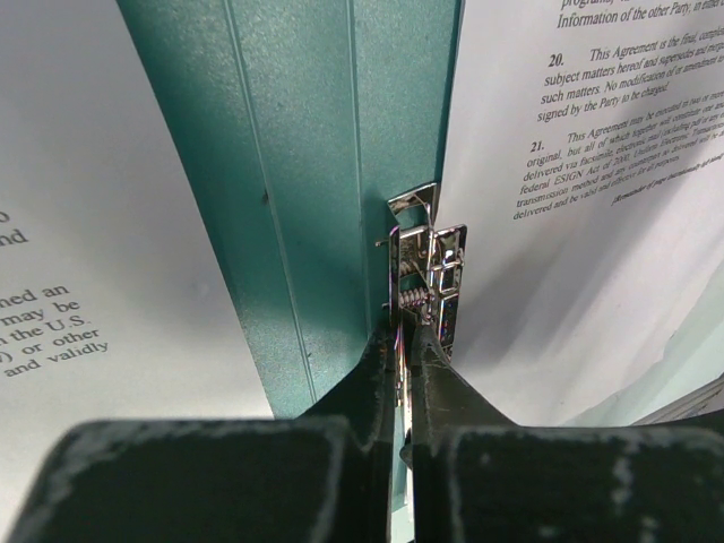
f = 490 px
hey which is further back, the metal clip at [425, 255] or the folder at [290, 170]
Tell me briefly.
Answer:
It would be the metal clip.
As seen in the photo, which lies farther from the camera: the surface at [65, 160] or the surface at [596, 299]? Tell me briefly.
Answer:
the surface at [596, 299]
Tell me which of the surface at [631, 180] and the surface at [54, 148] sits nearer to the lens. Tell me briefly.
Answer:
The nearer one is the surface at [54, 148].
